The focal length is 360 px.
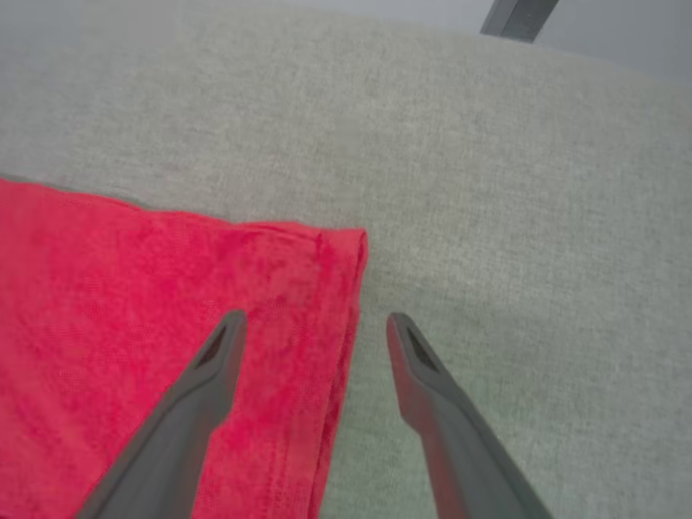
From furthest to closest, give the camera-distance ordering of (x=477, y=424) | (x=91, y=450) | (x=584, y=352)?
(x=584, y=352), (x=91, y=450), (x=477, y=424)

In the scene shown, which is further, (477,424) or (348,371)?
(348,371)

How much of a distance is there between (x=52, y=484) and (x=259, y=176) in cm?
16.0

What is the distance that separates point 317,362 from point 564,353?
11.2cm

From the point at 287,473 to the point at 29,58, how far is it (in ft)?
0.869

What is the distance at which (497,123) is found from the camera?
197 millimetres

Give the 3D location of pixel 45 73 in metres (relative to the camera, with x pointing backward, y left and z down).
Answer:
(-0.181, 0.171, -0.107)

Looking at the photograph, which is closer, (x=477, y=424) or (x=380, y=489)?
(x=477, y=424)

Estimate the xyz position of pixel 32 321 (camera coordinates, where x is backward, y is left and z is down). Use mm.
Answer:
(-144, 141, 28)

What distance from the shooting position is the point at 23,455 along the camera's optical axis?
131mm

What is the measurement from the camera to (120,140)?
17.2 cm

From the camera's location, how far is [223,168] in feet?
0.566

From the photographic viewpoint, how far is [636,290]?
180 mm

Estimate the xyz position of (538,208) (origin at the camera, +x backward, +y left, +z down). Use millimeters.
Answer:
(-186, -96, -25)

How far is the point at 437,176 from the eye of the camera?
0.183 metres

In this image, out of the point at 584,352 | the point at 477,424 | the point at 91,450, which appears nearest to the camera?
the point at 477,424

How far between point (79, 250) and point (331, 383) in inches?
5.15

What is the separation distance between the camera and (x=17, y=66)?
0.181 metres

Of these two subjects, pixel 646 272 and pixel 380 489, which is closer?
pixel 380 489

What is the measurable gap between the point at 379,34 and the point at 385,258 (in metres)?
0.139

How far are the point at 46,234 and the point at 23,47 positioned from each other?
0.425 feet

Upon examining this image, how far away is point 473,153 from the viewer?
190 millimetres

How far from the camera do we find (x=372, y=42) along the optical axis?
0.207 m
